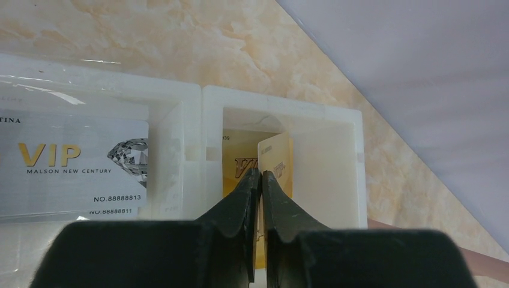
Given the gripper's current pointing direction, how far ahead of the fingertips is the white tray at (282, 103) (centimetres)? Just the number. 3.5
